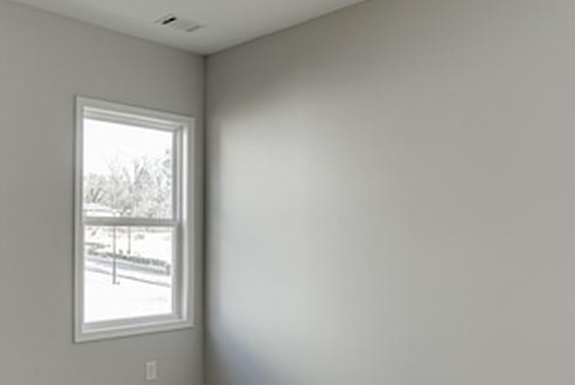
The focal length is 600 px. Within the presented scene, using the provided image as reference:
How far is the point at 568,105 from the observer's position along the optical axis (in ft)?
9.11

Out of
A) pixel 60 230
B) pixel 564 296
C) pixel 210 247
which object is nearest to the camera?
pixel 564 296

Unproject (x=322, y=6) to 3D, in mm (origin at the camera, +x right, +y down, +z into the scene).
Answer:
(182, -1056, 3592)

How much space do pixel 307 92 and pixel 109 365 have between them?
6.94 ft

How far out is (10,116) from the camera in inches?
130

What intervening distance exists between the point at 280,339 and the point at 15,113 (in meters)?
2.09

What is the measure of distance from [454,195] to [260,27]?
64.9 inches

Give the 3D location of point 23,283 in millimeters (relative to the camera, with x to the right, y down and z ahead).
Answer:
(-1521, 520, 3300)

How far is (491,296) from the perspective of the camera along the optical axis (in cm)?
295

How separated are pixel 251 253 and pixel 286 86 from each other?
3.61 ft

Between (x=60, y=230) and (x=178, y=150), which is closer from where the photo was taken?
(x=60, y=230)

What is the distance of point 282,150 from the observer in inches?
153

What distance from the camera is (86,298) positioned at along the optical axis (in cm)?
366

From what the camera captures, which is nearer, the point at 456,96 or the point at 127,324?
the point at 456,96

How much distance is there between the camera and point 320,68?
12.2 feet

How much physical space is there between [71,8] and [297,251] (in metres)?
1.96

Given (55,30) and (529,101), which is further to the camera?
(55,30)

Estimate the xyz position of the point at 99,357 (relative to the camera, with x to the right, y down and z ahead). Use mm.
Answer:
(-1187, 1043, 3637)

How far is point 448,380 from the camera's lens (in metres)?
3.05

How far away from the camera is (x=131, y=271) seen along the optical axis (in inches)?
156

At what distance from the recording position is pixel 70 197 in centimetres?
355

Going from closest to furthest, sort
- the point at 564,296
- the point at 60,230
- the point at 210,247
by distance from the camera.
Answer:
the point at 564,296 < the point at 60,230 < the point at 210,247

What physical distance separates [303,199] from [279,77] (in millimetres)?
811
